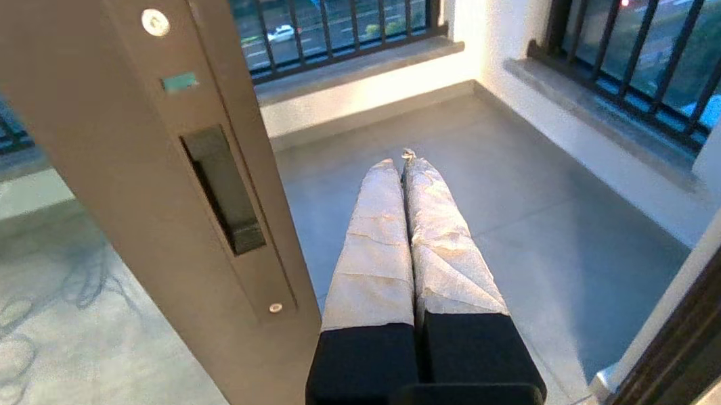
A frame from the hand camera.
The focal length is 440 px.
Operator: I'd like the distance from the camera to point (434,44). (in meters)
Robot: 2.071 meters
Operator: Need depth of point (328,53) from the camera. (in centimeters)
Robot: 195.9 centimeters
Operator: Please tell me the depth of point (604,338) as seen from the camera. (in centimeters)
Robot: 126.4 centimeters
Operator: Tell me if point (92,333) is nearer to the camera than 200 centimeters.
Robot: Yes
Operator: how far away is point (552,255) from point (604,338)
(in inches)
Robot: 12.2 inches
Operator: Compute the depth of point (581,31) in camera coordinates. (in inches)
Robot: 65.7 inches
